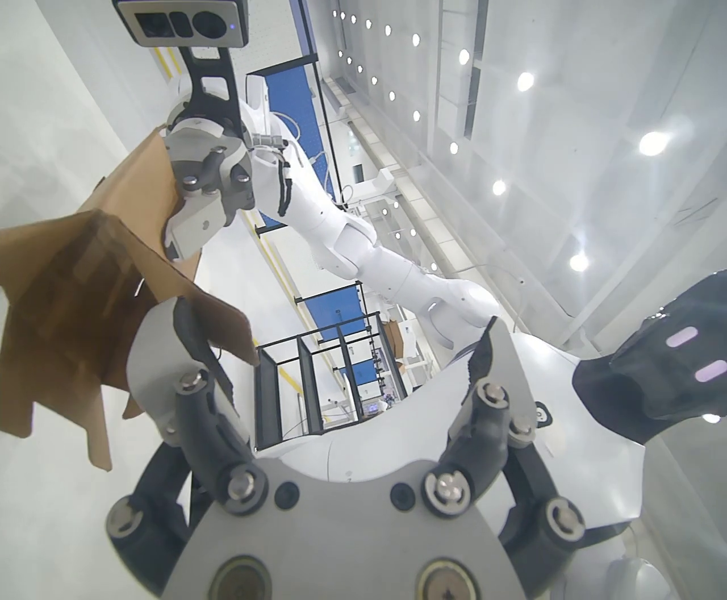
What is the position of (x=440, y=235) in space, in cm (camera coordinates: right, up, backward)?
(194.4, 145.3, -565.6)

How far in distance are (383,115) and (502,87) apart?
10.807 ft

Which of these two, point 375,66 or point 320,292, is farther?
point 375,66

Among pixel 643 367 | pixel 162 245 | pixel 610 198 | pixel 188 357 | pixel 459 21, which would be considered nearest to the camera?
pixel 188 357

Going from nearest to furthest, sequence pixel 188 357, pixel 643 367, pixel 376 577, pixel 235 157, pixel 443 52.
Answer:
pixel 376 577, pixel 188 357, pixel 235 157, pixel 643 367, pixel 443 52

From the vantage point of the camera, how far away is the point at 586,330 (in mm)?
3778

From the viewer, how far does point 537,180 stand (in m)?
3.673

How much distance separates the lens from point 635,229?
2793 mm

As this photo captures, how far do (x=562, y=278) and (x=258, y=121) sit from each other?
4867 millimetres

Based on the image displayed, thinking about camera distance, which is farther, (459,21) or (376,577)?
(459,21)

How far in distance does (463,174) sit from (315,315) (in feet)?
12.247

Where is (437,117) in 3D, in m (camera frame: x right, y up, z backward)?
(1.643, 3.428, -4.849)

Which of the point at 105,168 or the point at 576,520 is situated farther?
the point at 105,168

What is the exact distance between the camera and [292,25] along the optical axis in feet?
6.733

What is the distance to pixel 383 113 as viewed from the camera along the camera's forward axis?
6201 millimetres

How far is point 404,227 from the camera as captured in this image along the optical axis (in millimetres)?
6300

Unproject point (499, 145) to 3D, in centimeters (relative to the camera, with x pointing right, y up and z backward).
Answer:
(230.8, 241.6, -399.5)

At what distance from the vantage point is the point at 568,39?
264.6 centimetres

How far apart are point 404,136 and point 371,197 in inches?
56.95

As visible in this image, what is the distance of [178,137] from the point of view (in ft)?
0.628

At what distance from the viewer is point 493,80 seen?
11.999 ft

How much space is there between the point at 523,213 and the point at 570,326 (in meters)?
1.859

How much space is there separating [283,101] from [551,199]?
359.8 centimetres
